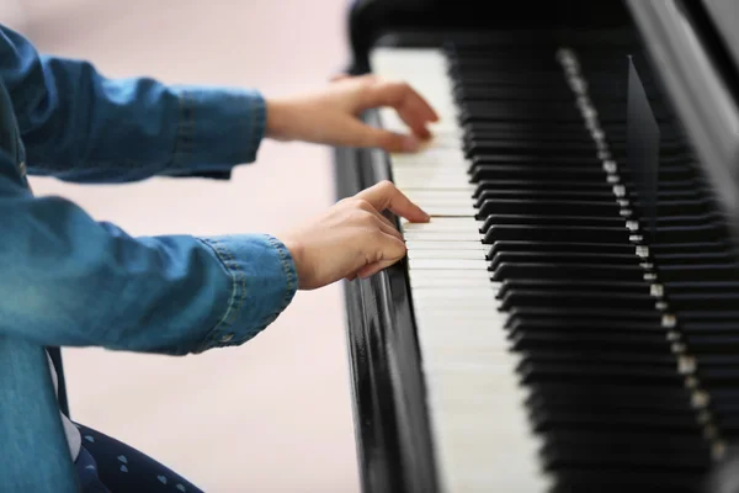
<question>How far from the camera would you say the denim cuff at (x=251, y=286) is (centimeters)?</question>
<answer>94.7 centimetres.</answer>
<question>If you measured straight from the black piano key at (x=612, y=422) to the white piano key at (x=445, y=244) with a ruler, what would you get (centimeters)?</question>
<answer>20.3 centimetres.</answer>
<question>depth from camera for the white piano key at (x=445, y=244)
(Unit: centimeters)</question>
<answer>103.0 centimetres.</answer>
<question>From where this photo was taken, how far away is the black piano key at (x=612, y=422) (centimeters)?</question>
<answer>87.3 centimetres.</answer>
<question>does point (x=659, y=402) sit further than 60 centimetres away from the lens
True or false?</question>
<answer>True.</answer>
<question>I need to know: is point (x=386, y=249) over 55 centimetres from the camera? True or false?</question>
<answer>True.</answer>
